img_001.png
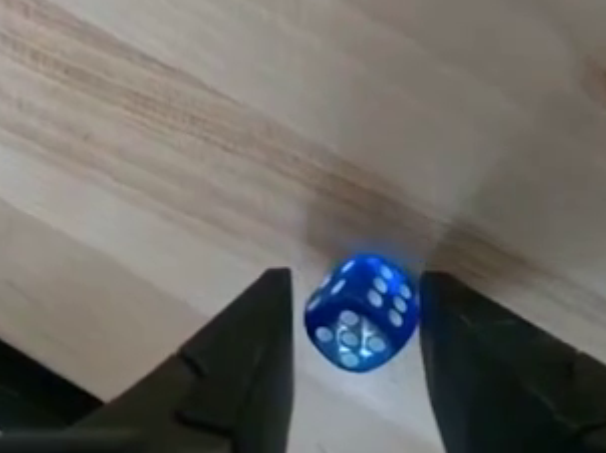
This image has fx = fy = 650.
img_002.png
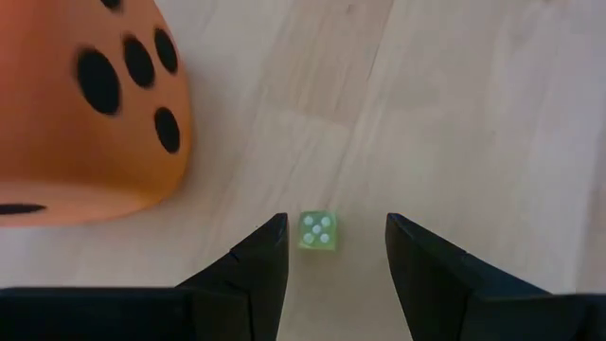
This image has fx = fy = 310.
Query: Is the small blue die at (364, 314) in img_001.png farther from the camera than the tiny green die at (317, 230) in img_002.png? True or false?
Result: false
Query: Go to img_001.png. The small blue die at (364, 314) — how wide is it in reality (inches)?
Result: ~0.7in
